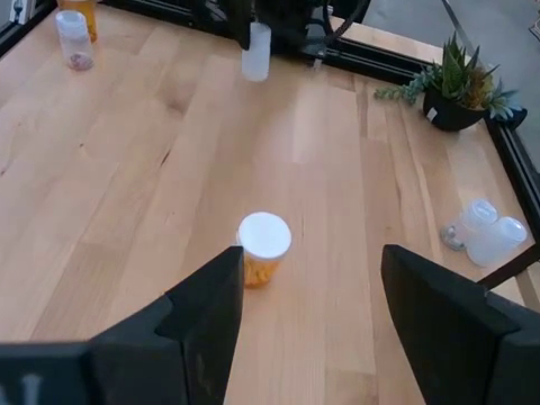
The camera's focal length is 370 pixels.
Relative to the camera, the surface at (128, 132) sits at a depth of 432 millimetres.
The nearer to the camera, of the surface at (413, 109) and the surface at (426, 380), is the surface at (426, 380).
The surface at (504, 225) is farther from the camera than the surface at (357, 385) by 71 millimetres.
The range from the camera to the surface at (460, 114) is 536 millimetres.
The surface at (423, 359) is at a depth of 87 millimetres.
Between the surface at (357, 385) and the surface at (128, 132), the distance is 361 millimetres.
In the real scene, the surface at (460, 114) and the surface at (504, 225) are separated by 226 millimetres, point to point.
